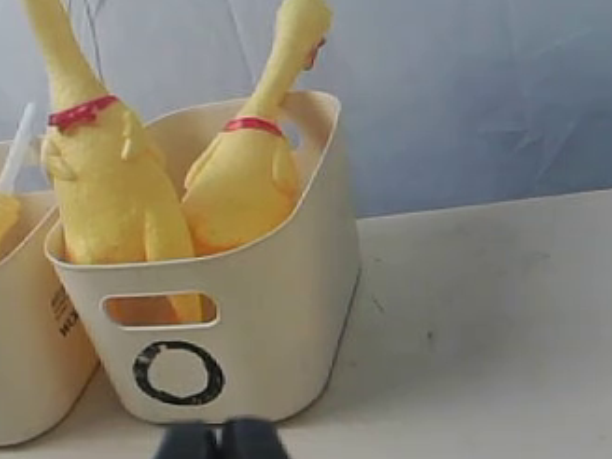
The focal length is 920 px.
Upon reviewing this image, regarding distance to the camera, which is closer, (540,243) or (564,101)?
(540,243)

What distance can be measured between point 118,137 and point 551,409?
0.313 meters

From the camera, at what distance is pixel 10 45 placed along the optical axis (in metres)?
0.947

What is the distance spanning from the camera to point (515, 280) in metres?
0.686

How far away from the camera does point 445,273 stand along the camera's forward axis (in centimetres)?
71.4

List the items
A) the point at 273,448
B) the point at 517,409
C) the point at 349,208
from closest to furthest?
1. the point at 273,448
2. the point at 517,409
3. the point at 349,208

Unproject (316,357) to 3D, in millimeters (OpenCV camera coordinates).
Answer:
(7, 84, 607)

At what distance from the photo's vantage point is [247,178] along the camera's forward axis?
2.133 feet

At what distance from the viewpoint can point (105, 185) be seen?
1.900 ft

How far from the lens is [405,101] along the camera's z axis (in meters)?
0.892

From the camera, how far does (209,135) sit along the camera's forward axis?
29.60 inches

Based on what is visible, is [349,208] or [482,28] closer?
[349,208]

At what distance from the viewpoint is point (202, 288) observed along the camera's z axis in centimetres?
54.2

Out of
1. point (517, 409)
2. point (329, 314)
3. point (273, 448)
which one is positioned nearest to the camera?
point (273, 448)

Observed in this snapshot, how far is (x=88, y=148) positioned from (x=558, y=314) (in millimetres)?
333

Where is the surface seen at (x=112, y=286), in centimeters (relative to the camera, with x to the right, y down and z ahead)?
(-11.8, 3.5, 55.5)

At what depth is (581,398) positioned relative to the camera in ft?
1.866

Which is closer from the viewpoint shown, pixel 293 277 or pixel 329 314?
pixel 293 277

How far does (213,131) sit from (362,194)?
253 millimetres

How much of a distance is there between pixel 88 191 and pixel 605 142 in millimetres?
510

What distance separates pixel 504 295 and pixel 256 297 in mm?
211

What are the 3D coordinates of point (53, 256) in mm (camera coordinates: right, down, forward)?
(-160, 17, 571)

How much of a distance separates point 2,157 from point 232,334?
34.7 centimetres
